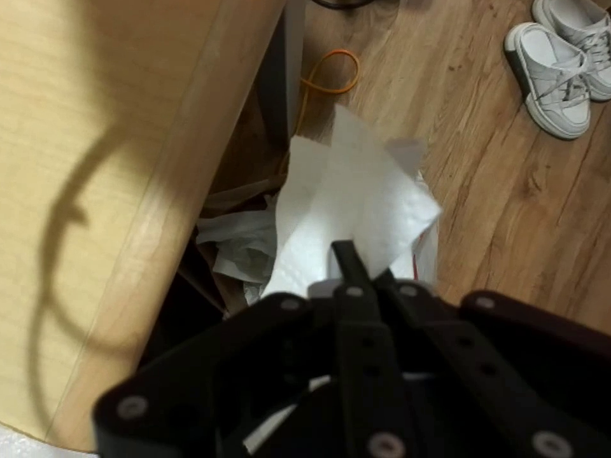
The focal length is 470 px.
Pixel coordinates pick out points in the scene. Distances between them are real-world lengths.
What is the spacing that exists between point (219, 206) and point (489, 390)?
52.9 cm

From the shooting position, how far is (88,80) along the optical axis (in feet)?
0.759

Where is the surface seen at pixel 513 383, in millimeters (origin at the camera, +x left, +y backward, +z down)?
(-38, -89, 28)

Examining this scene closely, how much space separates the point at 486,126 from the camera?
103.3 centimetres

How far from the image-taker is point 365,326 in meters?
0.106

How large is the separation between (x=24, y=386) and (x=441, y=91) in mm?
983

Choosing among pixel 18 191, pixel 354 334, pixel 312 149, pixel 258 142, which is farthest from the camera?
pixel 258 142

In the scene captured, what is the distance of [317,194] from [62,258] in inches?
5.64

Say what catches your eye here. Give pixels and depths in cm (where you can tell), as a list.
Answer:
- orange cord [335, 91]
- white crumpled paper [246, 241]: 56.9 cm
- wooden floor [500, 236]: 103.6 cm

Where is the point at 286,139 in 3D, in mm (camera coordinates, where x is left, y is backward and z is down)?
(39, -910, -174)

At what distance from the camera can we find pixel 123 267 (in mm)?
233

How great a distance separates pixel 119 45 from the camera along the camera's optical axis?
0.232 m

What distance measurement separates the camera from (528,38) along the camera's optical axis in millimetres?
972

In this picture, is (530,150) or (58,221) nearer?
(58,221)

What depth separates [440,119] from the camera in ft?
3.375

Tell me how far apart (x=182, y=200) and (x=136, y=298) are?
5.6 centimetres

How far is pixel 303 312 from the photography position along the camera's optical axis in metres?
0.119

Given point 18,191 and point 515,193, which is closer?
point 18,191
